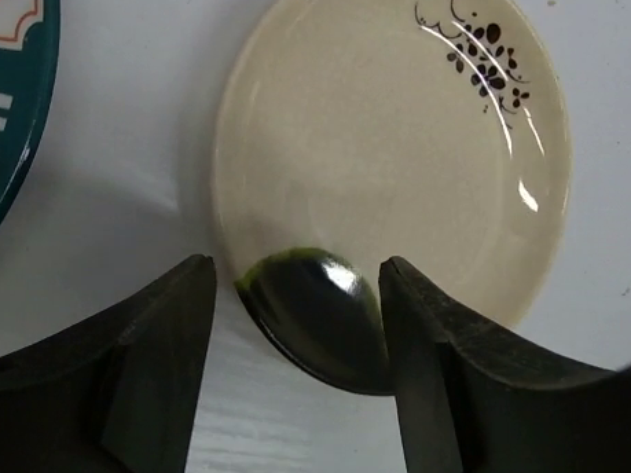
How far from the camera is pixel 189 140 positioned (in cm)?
15.8

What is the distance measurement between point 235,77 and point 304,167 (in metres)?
0.036

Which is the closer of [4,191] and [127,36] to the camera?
[4,191]

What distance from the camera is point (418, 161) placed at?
0.655 feet

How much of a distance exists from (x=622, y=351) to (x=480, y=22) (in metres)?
0.187

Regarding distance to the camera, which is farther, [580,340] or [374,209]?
[580,340]

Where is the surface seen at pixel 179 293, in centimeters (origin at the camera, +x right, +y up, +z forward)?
(-3.1, -1.3, 12.2)

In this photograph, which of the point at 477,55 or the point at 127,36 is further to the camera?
the point at 477,55

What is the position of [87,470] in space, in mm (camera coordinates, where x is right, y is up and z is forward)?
(-32, -32, 76)

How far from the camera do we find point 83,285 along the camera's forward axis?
5.89 inches

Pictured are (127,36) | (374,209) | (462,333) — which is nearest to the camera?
(462,333)

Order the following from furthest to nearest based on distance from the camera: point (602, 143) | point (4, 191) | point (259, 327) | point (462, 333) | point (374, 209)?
1. point (602, 143)
2. point (374, 209)
3. point (259, 327)
4. point (4, 191)
5. point (462, 333)

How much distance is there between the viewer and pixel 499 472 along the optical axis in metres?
0.062

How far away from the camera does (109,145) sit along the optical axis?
0.486ft

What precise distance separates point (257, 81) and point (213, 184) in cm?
3.5

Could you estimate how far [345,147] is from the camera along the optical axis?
184 mm

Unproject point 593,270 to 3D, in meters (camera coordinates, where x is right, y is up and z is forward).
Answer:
(0.134, -0.016, 0.259)

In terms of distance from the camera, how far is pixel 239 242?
164 mm

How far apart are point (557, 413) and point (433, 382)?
4.7 cm

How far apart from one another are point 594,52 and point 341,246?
0.158 metres

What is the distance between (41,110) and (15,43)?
16 millimetres

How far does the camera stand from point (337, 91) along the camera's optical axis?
0.180m

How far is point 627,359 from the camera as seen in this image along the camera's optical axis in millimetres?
281
